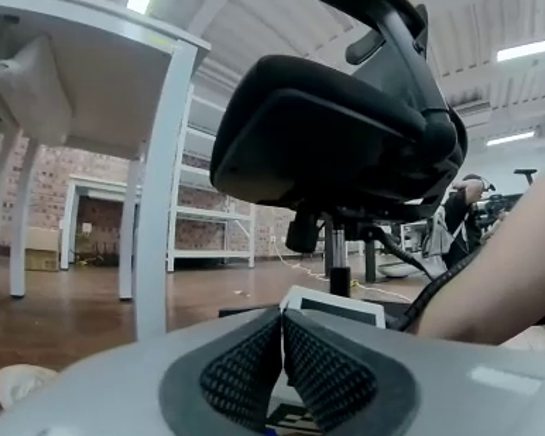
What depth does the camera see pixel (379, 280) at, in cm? 146.4 centimeters
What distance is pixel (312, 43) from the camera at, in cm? 243.1 centimeters
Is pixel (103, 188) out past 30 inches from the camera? yes
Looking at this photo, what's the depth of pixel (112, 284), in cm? 112.5 centimeters
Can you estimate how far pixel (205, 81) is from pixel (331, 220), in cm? 335.1 centimeters
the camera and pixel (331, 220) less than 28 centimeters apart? no
